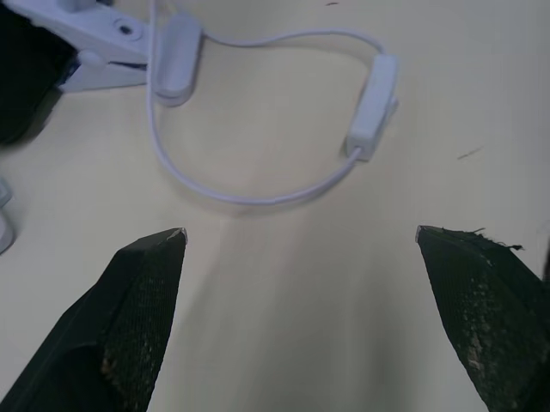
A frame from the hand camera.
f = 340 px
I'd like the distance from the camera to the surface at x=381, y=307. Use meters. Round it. 0.15
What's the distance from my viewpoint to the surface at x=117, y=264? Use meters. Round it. 0.07
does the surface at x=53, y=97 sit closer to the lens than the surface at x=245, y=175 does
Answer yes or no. no
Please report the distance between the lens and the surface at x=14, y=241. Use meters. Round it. 0.20
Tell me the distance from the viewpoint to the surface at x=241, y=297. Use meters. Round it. 0.17
